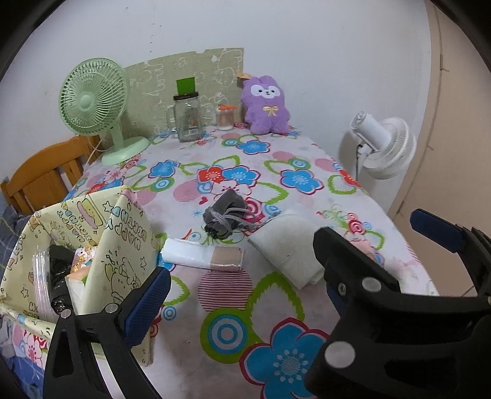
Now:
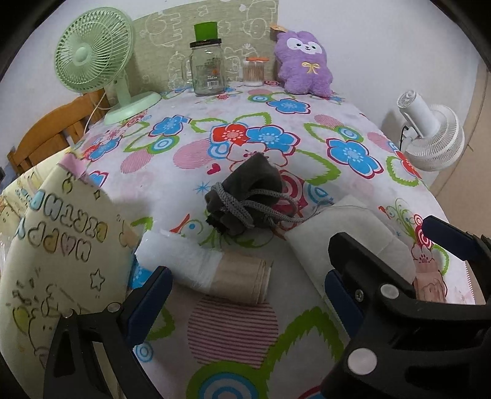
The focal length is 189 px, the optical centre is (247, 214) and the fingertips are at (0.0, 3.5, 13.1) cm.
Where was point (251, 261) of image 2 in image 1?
[231, 249]
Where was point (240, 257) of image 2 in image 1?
[225, 248]
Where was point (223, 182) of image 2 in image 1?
[212, 206]
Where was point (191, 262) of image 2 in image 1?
[197, 254]
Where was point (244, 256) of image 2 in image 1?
[227, 247]
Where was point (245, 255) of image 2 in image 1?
[228, 248]
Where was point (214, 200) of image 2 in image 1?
[208, 216]
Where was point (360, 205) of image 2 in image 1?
[296, 213]
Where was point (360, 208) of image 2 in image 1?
[295, 213]
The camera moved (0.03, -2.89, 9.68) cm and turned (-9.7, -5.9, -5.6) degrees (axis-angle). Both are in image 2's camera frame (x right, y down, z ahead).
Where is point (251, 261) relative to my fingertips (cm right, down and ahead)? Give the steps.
In image 1: (231, 249)
Lens distortion: small
Without the rotation = (231, 249) rotated by (9.7, 5.9, 5.6) degrees = (249, 216)
Shift in y = 216 - 261 = -45 px
Pixels from centre = 216 - 214 = 2 px
Depth = (focal length * move down - pixels from centre * move ahead) / shift = (189 * (-2.89) - 2 * 9.68) / (-45) = (-546.21 - 19.36) / (-45) = -565.57 / (-45) = 12.6 cm
Right of the camera = (x - centre x) * depth / focal length = (251 - 247) * 12.6 / 189 = 0.3 cm
Down from the camera = (y - centre y) * depth / focal length = (261 - 214) * 12.6 / 189 = 3.1 cm
From the fingertips = (right, down, depth) - fingertips = (0.3, 3.1, 12.6) - (0.0, 3.5, 13.1) = (0.3, -0.4, -0.5) cm
Between the fingers? yes
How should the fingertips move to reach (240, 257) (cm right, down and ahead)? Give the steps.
In image 1: (225, 248)
Lens distortion: small
Without the rotation = (225, 248) rotated by (9.7, 5.9, 5.6) degrees = (243, 214)
Shift in y = 214 - 257 = -43 px
Pixels from centre = 214 - 214 = 0 px
Depth = (focal length * move down - pixels from centre * move ahead) / shift = (189 * (-2.89) - 0 * 9.68) / (-43) = (-546.21 - 0) / (-43) = -546.21 / (-43) = 12.7 cm
Right of the camera = (x - centre x) * depth / focal length = (240 - 247) * 12.7 / 189 = -0.5 cm
Down from the camera = (y - centre y) * depth / focal length = (257 - 214) * 12.7 / 189 = 2.9 cm
From the fingertips = (right, down, depth) - fingertips = (-0.5, 2.9, 12.7) - (0.0, 3.5, 13.1) = (-0.5, -0.6, -0.4) cm
Between the fingers? yes
